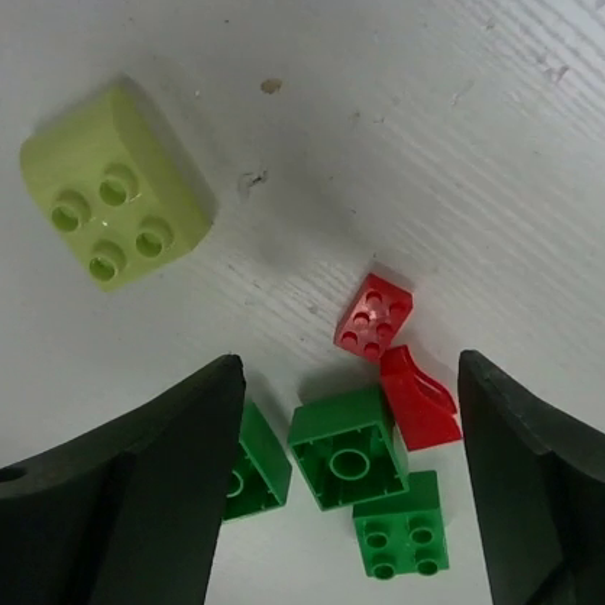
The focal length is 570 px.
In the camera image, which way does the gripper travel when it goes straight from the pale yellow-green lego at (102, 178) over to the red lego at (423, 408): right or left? right
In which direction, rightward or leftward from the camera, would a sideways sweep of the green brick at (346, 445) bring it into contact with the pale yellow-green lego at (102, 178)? leftward
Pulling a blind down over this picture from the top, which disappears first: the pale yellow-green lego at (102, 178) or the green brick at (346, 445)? the pale yellow-green lego
